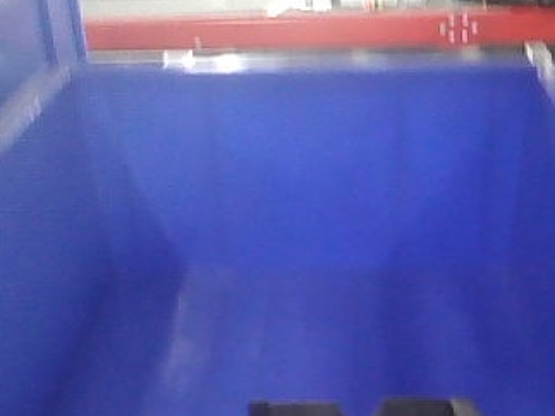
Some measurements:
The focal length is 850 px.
The camera is separated from the spot at pixel (110, 159) by 636 millimetres.
For the spot at pixel (423, 409) versus the spot at pixel (210, 394), the deeper object is the spot at pixel (210, 394).
Of the spot at pixel (552, 341) and the spot at pixel (389, 277), the camera is farther from the spot at pixel (389, 277).
From the viewpoint of this photo, the spot at pixel (329, 138) is 626 millimetres away.
The estimated distance from the spot at pixel (552, 341) to the spot at pixel (152, 195) is 310 millimetres.
The spot at pixel (389, 277) lies at a distance from the spot at pixel (110, 159) of about 225 millimetres.
The image puts the spot at pixel (152, 195) at a depth of 651 millimetres.
